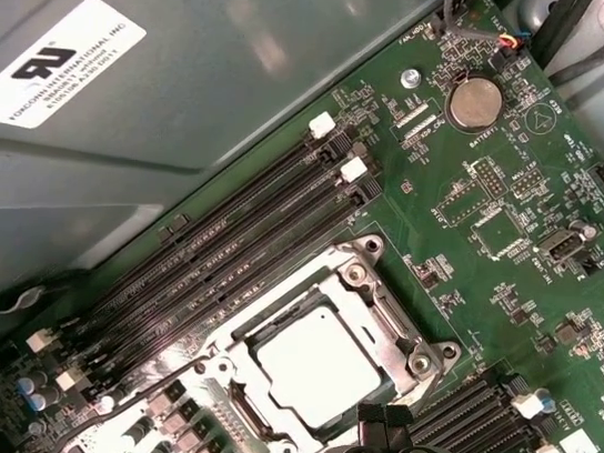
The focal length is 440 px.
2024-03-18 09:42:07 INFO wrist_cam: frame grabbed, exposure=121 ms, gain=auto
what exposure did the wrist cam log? 121 ms
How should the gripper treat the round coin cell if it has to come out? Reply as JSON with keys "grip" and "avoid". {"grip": "light hold on the rim after releasing any retaining clip", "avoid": "prying hard or bridging its terminals with metal"}
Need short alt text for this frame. Green motherboard with CPU socket and memory slots
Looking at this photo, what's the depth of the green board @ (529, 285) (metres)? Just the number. 0.183
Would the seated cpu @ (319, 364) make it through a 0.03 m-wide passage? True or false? False
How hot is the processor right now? I can't tell its temperature from a photo.
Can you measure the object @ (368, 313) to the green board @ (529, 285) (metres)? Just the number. 0.068
